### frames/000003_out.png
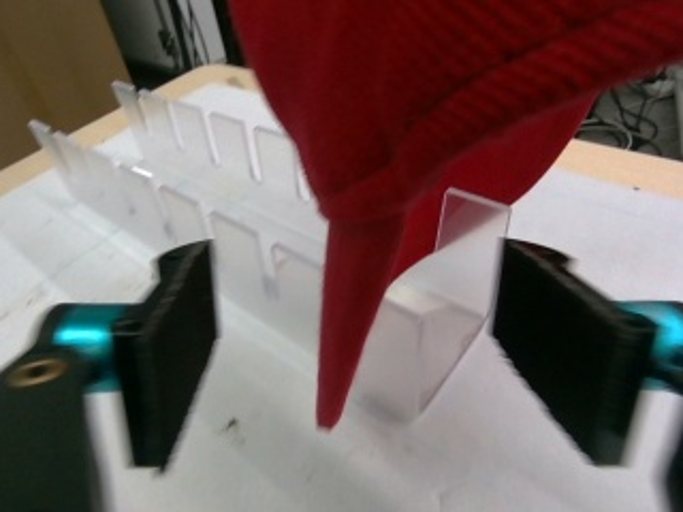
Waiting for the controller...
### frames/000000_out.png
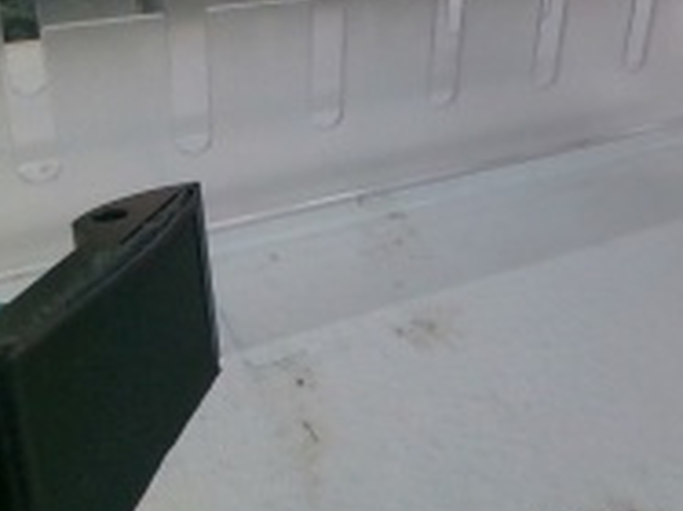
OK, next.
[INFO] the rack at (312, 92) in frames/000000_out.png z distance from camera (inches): 9
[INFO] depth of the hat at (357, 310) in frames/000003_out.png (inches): 3
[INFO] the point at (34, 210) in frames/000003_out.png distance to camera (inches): 13
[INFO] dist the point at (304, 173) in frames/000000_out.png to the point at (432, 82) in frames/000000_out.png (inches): 2
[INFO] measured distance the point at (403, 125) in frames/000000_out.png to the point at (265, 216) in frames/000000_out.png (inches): 2
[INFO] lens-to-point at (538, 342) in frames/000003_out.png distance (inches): 4
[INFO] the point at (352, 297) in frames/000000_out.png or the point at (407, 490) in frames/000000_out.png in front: point at (407, 490) in frames/000000_out.png
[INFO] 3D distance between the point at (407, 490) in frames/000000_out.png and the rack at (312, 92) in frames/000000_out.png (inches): 5
